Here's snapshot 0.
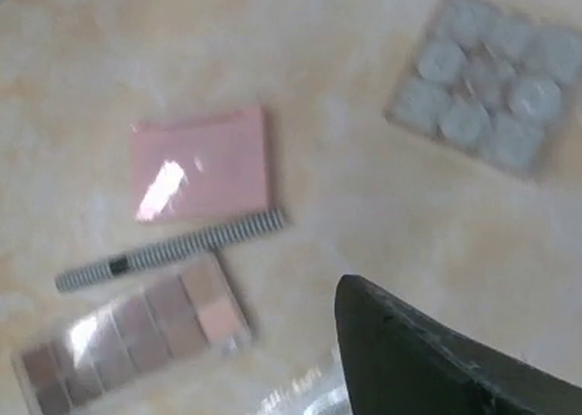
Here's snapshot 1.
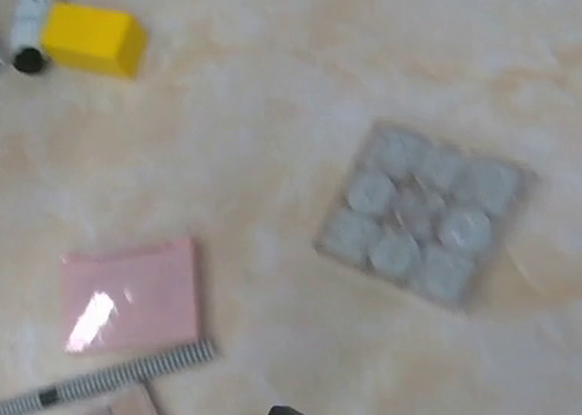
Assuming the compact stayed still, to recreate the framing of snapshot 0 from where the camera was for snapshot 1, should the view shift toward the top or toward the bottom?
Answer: toward the bottom
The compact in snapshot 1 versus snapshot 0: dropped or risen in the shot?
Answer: dropped
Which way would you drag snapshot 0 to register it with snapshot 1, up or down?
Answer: down
